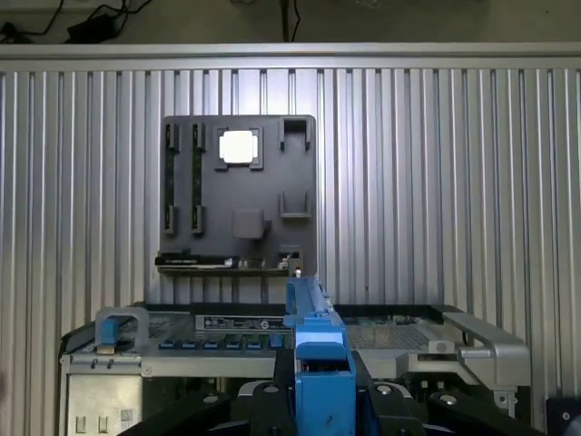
From where this photo was taken, how far away is the spot at [317, 45]? A rough figure will do.
Around 487 millimeters
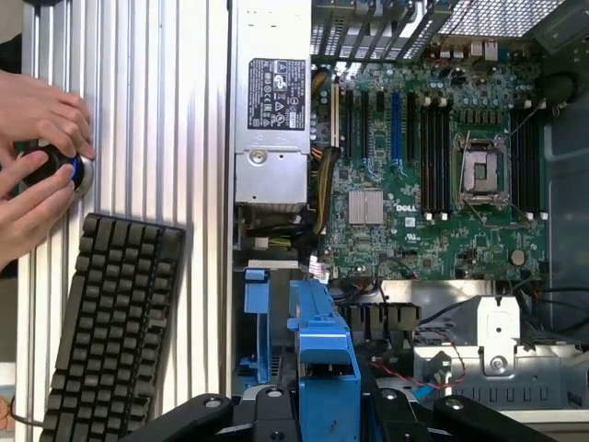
From where this photo was taken, how far away is the spot at [400, 73]? A rough figure will do.
Around 480 millimeters
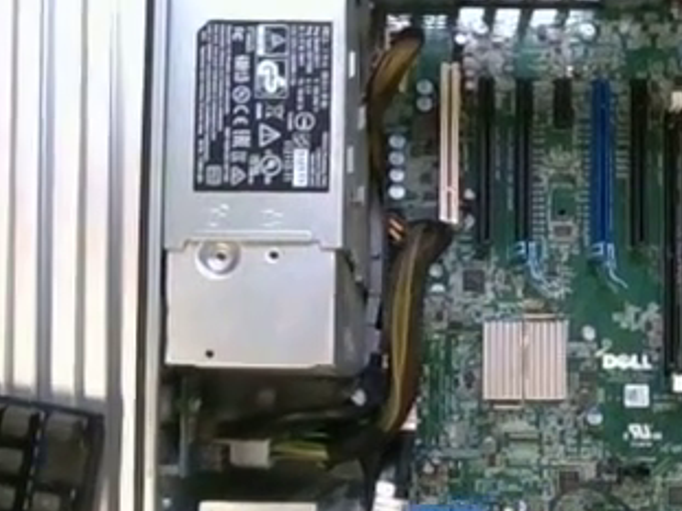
From where this photo was taken, how far away is the spot at [371, 286]? A rough figure will do.
Around 434 millimeters
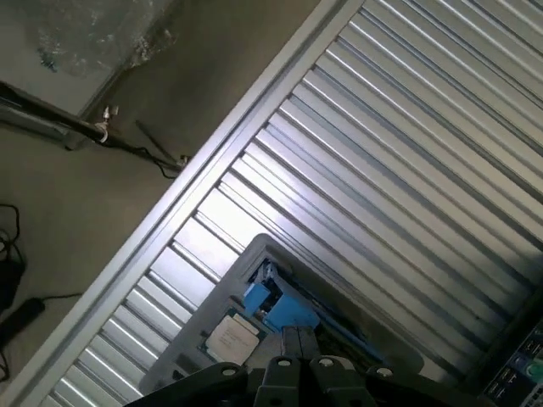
From where this photo was taken, how far away is the spot at [21, 187]? A rough figure will do.
Around 1206 millimeters
